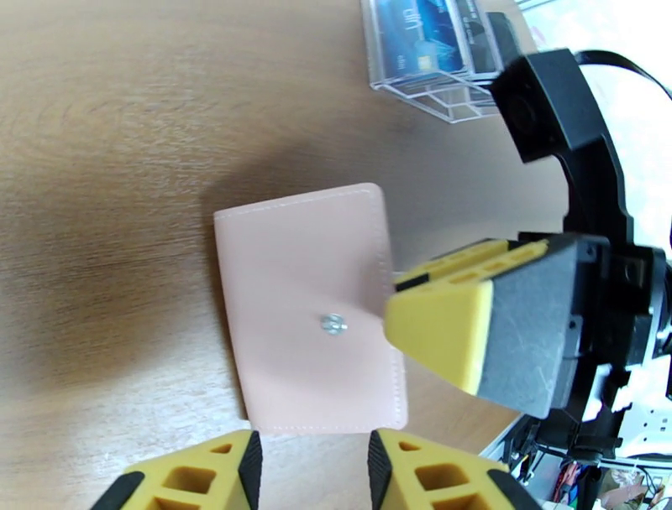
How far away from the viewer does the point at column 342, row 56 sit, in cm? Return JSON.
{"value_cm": 19.9}
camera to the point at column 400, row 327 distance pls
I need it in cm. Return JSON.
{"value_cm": 11.4}
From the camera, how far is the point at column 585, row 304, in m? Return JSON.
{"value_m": 0.091}
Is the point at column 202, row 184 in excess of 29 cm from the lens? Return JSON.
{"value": false}
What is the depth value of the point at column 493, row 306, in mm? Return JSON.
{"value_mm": 89}
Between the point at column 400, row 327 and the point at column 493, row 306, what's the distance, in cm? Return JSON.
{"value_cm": 3.4}
